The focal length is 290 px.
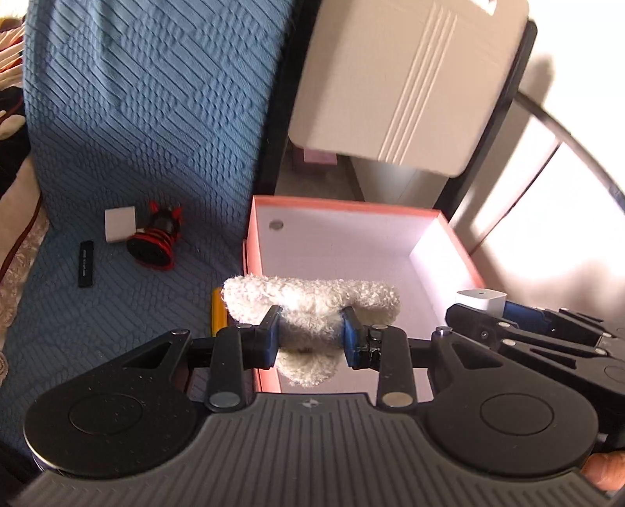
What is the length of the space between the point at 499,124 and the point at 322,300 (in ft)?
1.404

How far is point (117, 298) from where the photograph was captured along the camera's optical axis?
33.0 centimetres

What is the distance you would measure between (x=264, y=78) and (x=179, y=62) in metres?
0.100

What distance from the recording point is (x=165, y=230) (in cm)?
37.2

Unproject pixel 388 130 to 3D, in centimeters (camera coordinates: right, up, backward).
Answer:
(10.1, 15.3, -35.6)

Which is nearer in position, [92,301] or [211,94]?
[211,94]

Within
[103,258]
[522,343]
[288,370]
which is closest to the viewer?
[522,343]

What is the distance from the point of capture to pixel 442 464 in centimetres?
3.9

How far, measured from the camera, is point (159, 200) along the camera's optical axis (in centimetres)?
38.9

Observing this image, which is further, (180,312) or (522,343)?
(180,312)

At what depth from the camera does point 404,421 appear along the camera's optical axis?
2.07 inches

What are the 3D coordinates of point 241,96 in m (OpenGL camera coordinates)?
(-0.078, 0.166, -0.289)

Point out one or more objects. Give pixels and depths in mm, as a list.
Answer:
- red-and-black toy [156,244]: 334 mm
- fluffy white cloth [310,302]: 137 mm
- blue cover [156,129]: 302 mm
- black bar [85,264]: 334 mm
- yellow stick [218,316]: 347 mm
- white block [120,225]: 370 mm

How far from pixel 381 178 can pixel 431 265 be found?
0.651 meters

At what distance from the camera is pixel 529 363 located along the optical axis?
9.3 centimetres

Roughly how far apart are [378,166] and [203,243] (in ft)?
2.753

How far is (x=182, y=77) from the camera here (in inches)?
10.39

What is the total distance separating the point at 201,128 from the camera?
31.3cm
